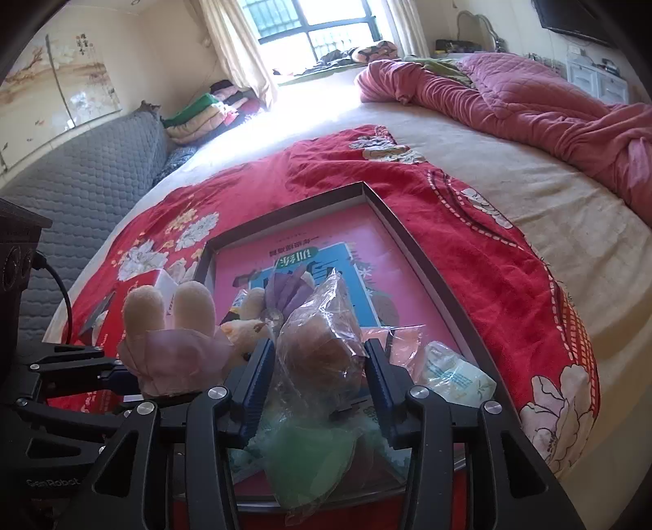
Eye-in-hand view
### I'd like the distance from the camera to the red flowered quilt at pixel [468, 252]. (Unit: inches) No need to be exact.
~8 in

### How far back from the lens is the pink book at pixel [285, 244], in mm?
~299 mm

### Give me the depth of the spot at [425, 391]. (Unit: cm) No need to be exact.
~8 cm

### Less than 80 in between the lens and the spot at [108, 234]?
Yes

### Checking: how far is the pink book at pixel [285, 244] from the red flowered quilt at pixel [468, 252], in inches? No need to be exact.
~8 in

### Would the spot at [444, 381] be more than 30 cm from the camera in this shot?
No

